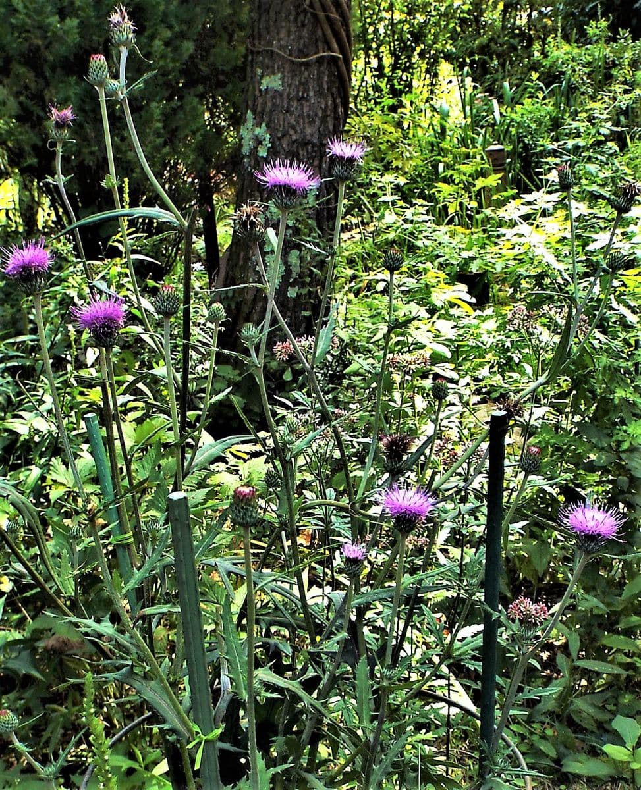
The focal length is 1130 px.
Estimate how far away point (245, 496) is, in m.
0.614
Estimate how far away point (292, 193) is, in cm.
76.7
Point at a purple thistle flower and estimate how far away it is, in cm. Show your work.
Position in the image: (287, 181)
Edge pixels: (253, 174), (317, 185)
Apparent span = √((317 − 253)² + (185 − 174)²) = 65 px
Real span ≈ 4.4 cm
Depth = focal length × real span / apparent span = 1130 × 4.4 / 65 = 76.5 cm
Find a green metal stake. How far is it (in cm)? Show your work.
Position in the image: (491, 585)
Edge pixels: (481, 778), (497, 411)
Apparent span = √((497 − 481)² + (778 − 411)²) = 367 px
Real span ≈ 23.1 cm
Depth = focal length × real span / apparent span = 1130 × 23.1 / 367 = 71.1 cm
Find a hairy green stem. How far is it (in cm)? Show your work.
Position in the image: (379, 394)
Edge pixels: (358, 501), (392, 272)
Apparent span = √((392 − 358)² + (501 − 272)²) = 232 px
Real span ≈ 16.5 cm
Depth = focal length × real span / apparent span = 1130 × 16.5 / 232 = 80.4 cm
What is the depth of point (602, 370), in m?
1.064
